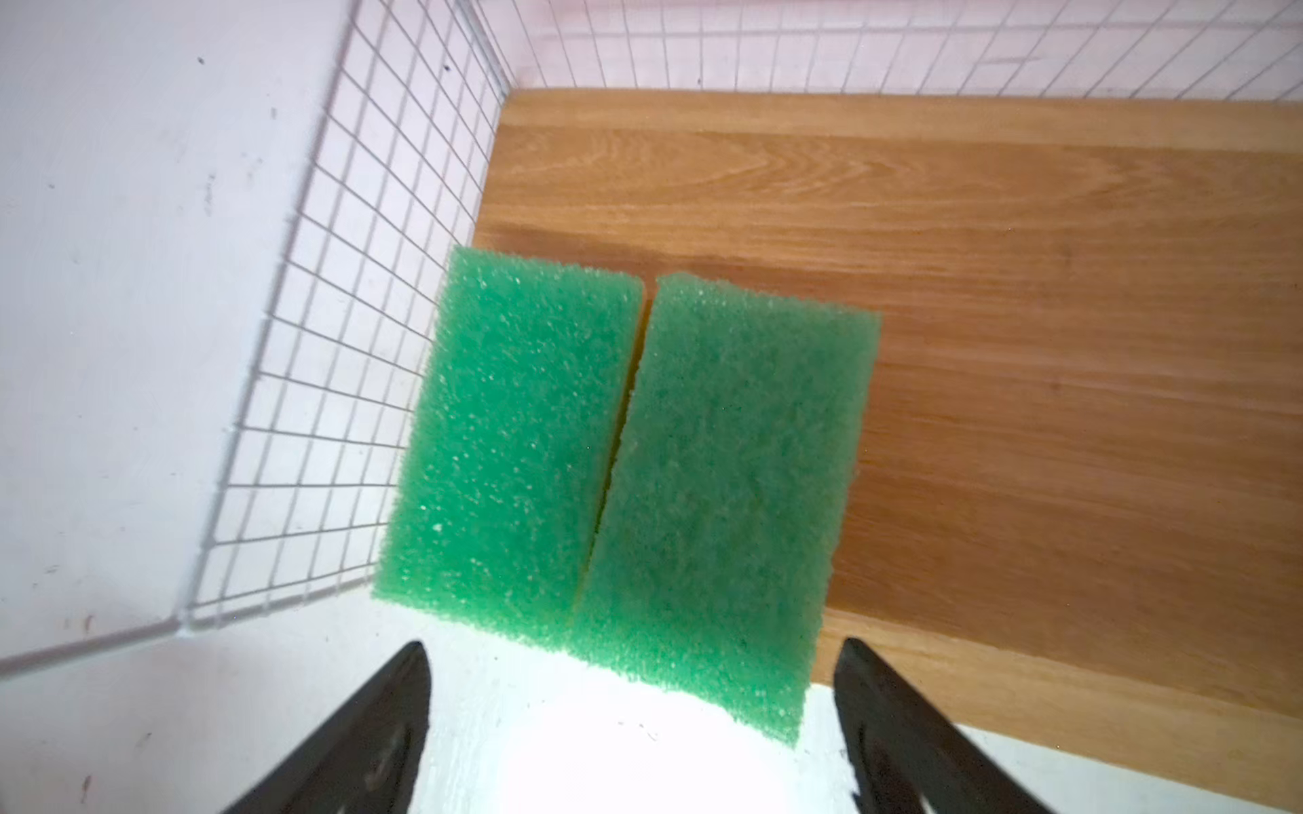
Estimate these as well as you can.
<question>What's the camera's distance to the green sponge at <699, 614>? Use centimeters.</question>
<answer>Roughly 13 centimeters.</answer>
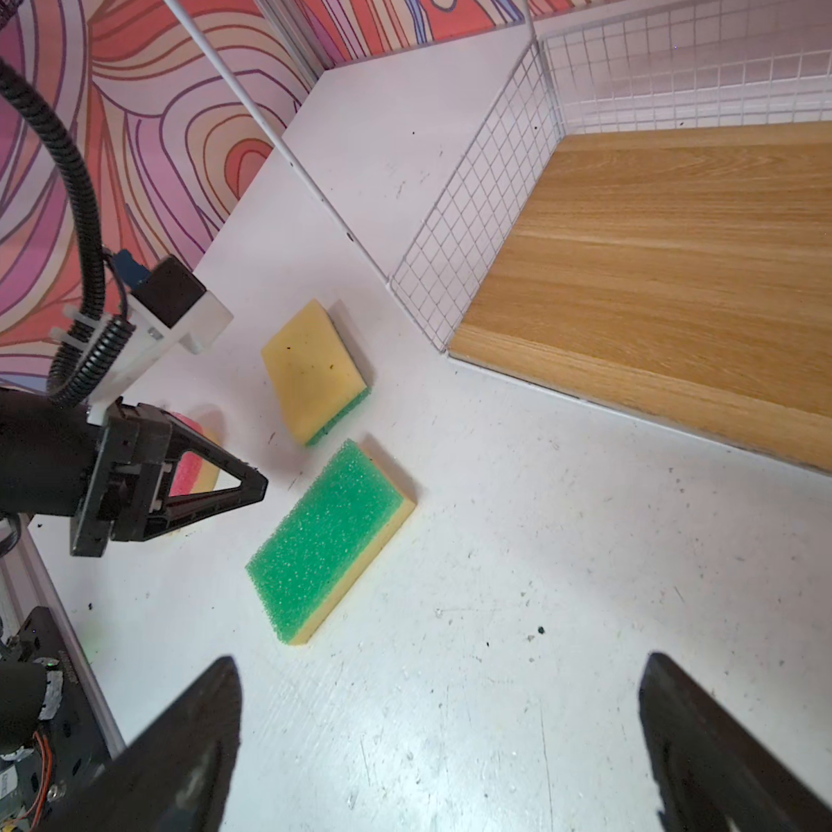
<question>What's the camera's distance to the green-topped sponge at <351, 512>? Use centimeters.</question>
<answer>Roughly 31 centimeters.</answer>
